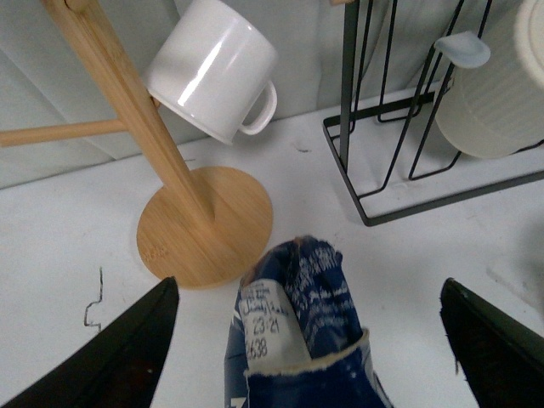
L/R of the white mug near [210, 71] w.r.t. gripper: left
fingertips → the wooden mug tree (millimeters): 209
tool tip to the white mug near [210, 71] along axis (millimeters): 130
